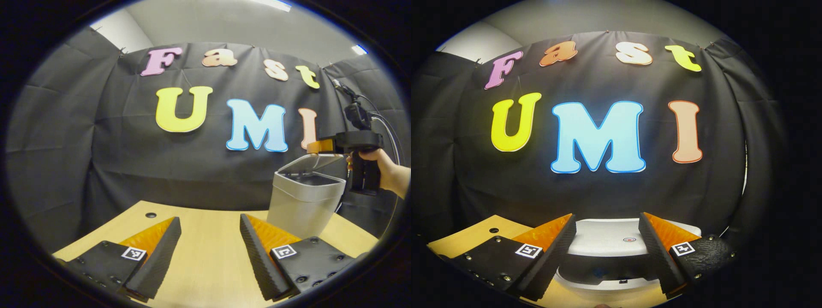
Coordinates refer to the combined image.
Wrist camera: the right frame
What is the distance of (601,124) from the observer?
1.563ft

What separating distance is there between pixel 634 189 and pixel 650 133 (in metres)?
0.243

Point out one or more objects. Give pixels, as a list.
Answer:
- table [478, 233]
- raised lid [602, 237]
- bin [602, 284]

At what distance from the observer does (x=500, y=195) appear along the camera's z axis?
18.20 inches

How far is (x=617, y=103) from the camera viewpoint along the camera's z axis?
0.480 metres

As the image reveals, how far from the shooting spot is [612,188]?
0.490 metres

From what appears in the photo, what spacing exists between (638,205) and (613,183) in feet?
0.480

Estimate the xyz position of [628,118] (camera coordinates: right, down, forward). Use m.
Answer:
(0.044, -0.150, 0.481)

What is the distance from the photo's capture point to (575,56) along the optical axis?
1.549 ft

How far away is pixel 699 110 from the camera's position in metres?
0.501

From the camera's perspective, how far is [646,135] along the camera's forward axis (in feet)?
1.603

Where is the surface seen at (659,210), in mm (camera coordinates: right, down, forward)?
(184, 264, 505)

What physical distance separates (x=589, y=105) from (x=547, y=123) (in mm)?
181

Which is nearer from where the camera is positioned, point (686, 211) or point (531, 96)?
point (531, 96)

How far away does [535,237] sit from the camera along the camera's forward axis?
0.078 meters

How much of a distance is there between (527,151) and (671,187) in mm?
602
